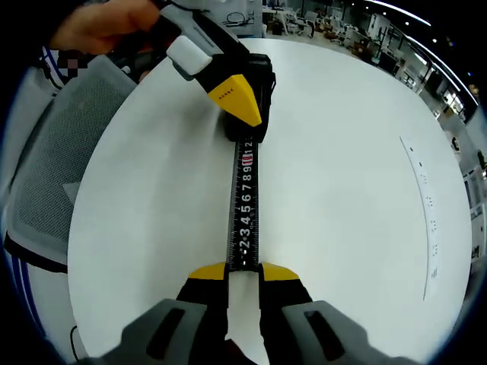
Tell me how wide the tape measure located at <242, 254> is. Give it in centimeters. 2.2 centimeters wide.
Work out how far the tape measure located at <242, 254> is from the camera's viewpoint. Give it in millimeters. Its depth is about 112 millimeters.
